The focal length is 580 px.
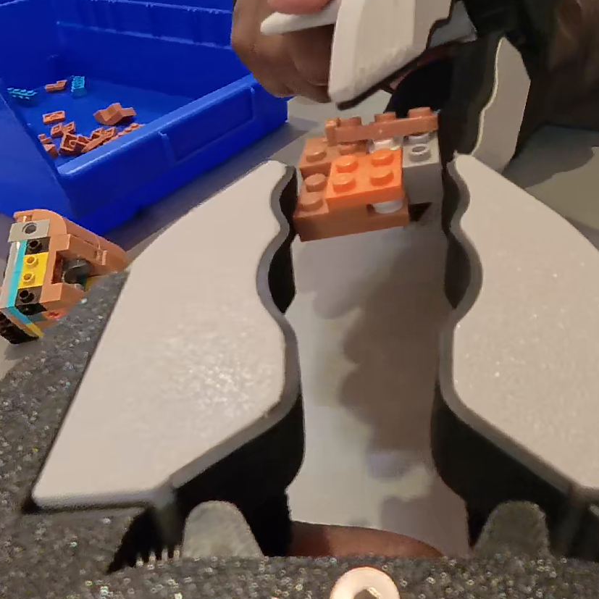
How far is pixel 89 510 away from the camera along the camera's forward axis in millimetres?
69

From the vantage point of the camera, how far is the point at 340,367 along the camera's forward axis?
245 millimetres

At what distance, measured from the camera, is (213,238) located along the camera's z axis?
0.10 metres

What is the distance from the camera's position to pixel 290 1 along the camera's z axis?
15.0cm

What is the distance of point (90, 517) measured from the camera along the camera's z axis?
0.224 ft

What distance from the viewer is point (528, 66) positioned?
19.4cm

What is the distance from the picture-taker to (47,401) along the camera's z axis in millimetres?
80

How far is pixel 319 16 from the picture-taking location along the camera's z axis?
149 millimetres
